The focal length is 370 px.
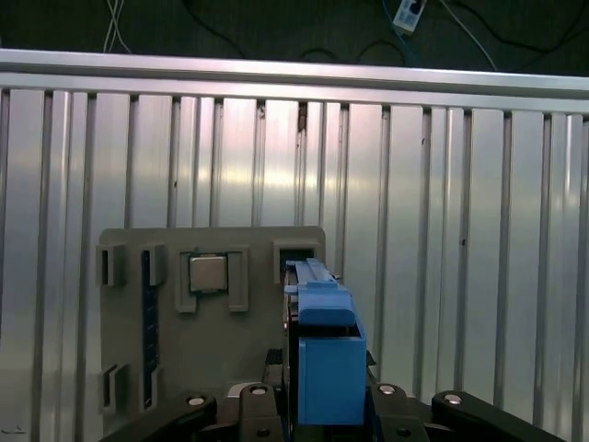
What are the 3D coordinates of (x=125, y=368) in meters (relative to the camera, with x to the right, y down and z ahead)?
(-0.152, 0.131, 0.331)

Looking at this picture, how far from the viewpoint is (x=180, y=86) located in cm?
34.4

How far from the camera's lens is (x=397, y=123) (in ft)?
1.15

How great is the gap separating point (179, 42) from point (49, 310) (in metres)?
1.08

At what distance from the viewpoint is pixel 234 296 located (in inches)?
12.91

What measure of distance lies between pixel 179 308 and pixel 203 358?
54mm

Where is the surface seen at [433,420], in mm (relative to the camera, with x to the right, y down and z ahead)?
(43, 59, 109)

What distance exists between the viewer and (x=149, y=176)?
0.34 m

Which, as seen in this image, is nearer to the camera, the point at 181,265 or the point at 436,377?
the point at 181,265

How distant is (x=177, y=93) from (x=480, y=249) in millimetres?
327

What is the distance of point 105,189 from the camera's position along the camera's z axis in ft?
1.12

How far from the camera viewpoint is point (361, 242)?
0.35m

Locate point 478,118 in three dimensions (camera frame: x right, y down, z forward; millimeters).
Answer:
(180, -104, 352)

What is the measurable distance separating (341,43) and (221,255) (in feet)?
3.54

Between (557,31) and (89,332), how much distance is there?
5.210 ft

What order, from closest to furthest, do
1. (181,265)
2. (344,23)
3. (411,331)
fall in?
(181,265) → (411,331) → (344,23)

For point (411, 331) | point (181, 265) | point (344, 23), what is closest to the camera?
point (181, 265)

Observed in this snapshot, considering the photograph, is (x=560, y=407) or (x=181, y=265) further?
(x=560, y=407)

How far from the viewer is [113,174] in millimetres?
342

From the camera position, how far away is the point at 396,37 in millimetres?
1191

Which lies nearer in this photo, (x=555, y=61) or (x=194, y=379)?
(x=194, y=379)

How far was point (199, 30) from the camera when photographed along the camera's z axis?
1.18 m

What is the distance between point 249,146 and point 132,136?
0.11 metres
